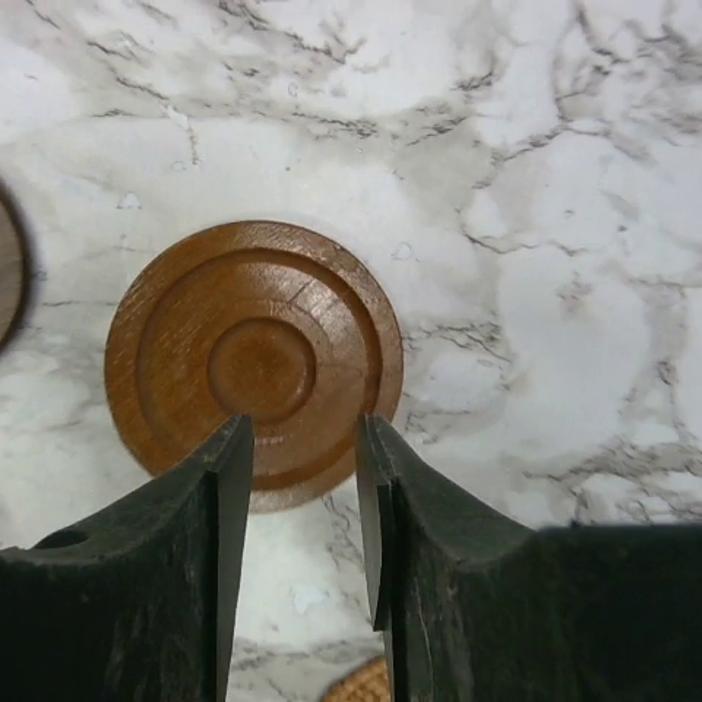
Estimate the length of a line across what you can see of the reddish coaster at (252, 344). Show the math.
Actual size ~ 10.8 cm
Edges: (117, 310), (394, 409)
Size in the image = sqrt((394 - 117)**2 + (409 - 310)**2) = 294 px
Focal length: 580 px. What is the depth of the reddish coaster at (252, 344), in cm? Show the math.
Depth = focal length * actual size / size in the image = 580 * 10.8 / 294 = 21.3 cm
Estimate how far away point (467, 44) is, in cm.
21.7
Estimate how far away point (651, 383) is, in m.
0.258
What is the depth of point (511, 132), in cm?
22.6
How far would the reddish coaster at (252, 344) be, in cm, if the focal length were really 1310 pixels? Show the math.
Depth = focal length * actual size / size in the image = 1310 * 10.8 / 294 = 48.1 cm
